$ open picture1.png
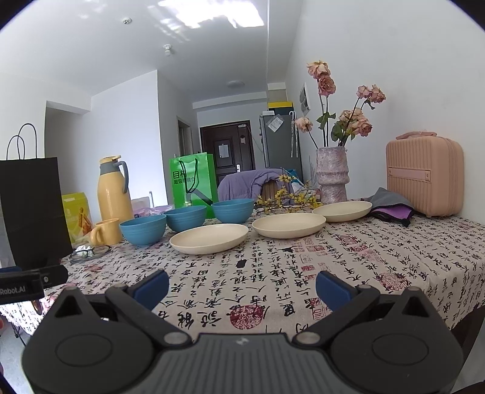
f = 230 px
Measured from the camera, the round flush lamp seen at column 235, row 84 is 12.3 ft away.
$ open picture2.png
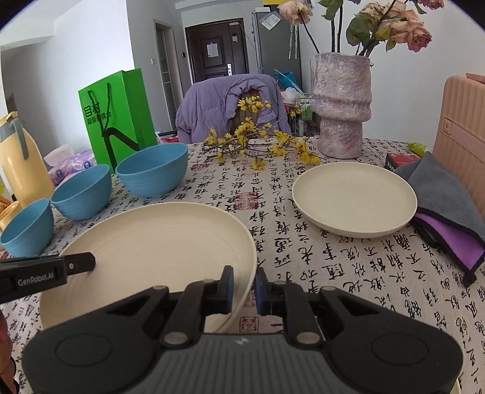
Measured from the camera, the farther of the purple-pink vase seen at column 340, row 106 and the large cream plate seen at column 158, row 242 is the purple-pink vase.
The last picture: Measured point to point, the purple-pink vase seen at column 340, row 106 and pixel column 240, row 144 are 0.8 ft apart.
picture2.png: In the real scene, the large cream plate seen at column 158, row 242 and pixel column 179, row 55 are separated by 14.6 ft, point to point.
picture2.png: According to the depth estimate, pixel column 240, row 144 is 1.6 ft from the camera.
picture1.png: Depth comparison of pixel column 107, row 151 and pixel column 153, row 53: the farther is pixel column 107, row 151.
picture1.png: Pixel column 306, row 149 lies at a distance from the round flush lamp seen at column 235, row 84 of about 7.0 ft.
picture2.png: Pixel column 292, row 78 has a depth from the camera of 6.9 ft.
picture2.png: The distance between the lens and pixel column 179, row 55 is 10.7 ft.
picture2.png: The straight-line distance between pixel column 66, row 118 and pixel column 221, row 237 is 11.9 ft.
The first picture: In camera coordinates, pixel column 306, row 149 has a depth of 9.1 ft.
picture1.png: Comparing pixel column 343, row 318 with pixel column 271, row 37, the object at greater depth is pixel column 271, row 37.
